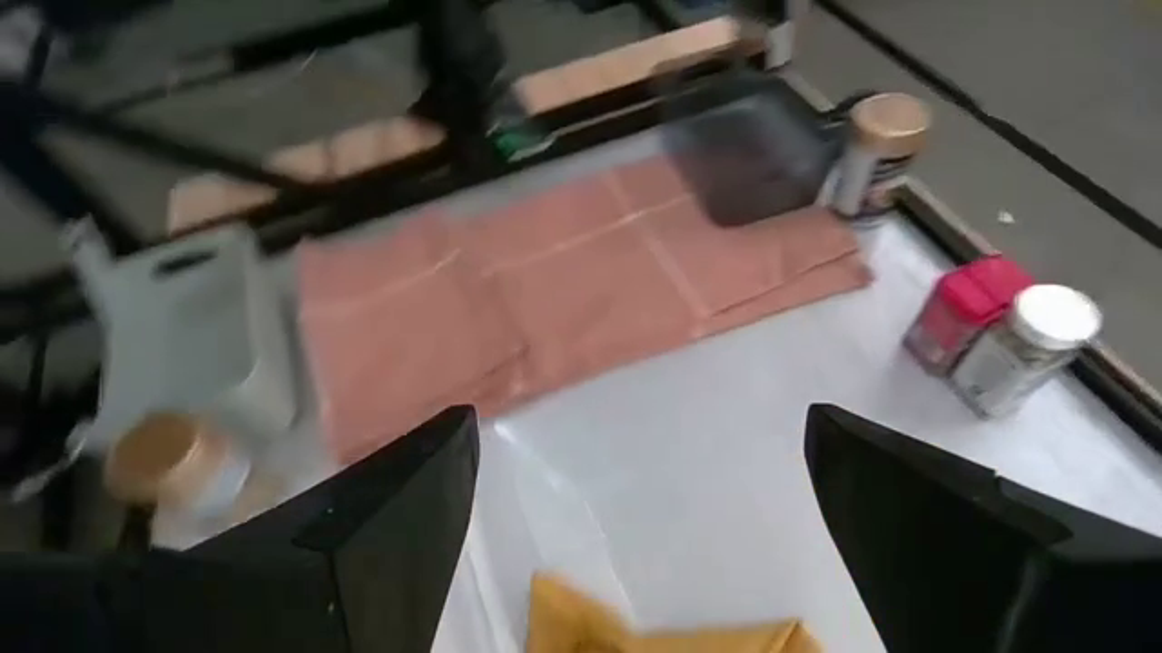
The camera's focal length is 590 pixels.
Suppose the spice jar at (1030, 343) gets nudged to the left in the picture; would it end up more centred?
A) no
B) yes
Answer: B
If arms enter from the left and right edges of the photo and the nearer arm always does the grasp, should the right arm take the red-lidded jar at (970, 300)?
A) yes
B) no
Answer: A
